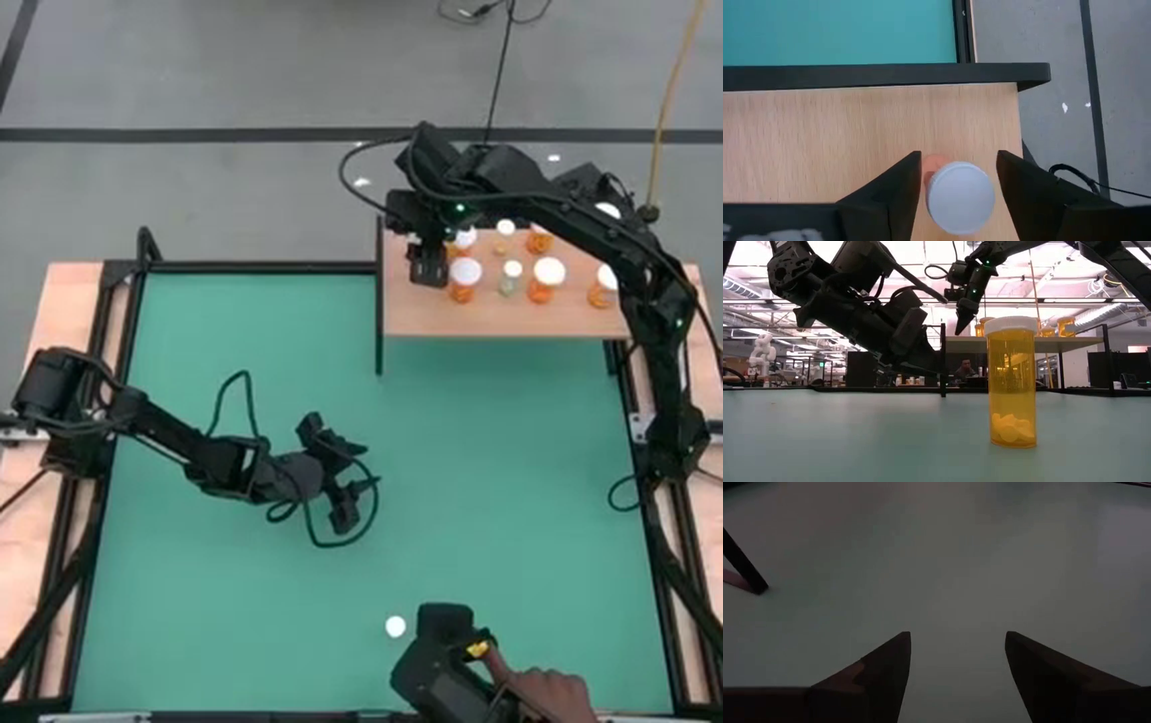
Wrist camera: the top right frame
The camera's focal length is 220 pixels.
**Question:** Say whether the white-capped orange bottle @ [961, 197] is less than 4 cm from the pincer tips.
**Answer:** yes

